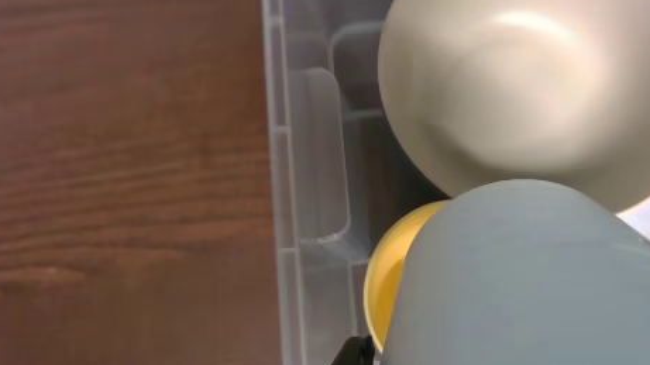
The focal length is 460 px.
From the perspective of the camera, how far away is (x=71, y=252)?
0.341m

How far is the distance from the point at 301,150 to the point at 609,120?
0.649 feet

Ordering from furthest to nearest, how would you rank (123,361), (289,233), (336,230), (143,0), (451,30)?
(143,0)
(123,361)
(451,30)
(336,230)
(289,233)

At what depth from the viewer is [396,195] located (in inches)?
12.62

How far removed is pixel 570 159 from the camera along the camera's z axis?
11.01 inches

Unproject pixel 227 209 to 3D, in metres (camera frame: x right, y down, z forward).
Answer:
(-0.068, 0.019, 0.334)

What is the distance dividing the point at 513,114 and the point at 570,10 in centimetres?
7.0

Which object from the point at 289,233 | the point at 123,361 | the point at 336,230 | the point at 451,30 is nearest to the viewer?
the point at 289,233

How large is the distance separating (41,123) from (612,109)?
15.85 inches

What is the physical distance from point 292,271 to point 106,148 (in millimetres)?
233

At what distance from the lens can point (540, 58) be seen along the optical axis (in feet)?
0.951

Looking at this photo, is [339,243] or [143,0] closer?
[339,243]

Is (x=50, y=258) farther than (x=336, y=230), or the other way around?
(x=50, y=258)

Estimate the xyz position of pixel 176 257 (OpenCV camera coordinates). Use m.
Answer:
(-0.103, 0.053, 0.331)

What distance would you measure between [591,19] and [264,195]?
0.788ft

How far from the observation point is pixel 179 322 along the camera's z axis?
1.053 ft

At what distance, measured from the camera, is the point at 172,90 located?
360mm

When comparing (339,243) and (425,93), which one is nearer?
(339,243)

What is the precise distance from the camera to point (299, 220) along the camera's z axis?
0.196 meters

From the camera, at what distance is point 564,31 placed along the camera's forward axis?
277mm

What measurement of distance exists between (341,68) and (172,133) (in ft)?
0.440

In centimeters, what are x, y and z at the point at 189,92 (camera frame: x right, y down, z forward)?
(-10.0, -6.7, 35.8)

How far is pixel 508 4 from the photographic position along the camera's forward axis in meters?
0.274
